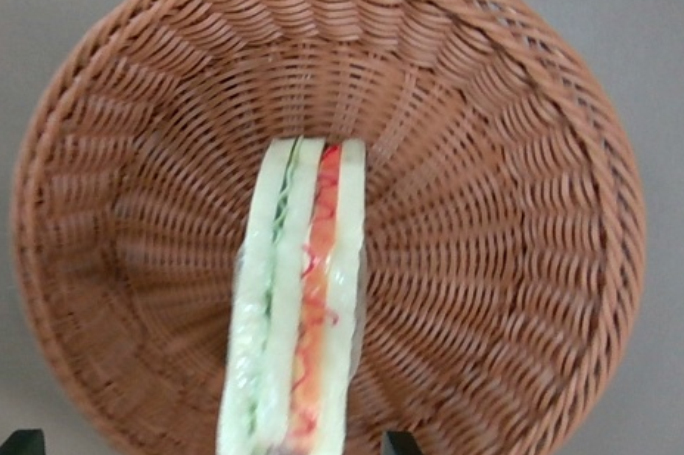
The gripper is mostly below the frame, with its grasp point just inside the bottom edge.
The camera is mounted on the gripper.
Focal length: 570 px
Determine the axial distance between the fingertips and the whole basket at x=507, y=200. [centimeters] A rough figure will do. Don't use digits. Thirteen centimetres
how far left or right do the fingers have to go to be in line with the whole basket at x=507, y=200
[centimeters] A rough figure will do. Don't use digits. Right by fourteen centimetres
